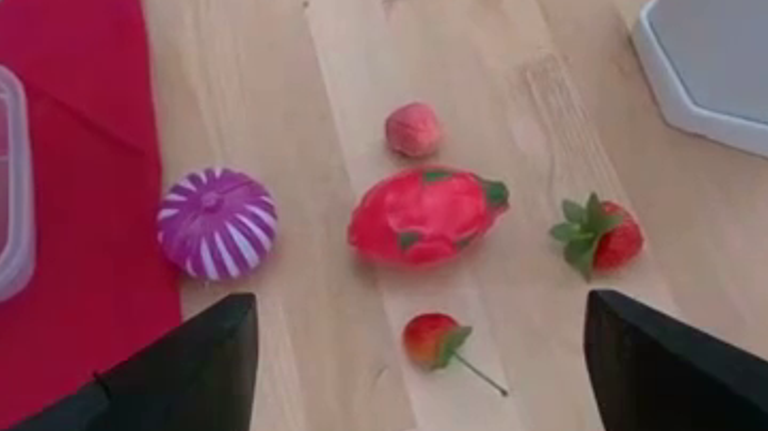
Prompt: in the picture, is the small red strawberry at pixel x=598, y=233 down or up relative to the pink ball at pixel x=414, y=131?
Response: Down.

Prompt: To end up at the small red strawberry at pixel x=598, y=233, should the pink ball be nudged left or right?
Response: Right.

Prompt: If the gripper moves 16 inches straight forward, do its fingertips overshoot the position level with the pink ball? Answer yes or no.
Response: Yes.

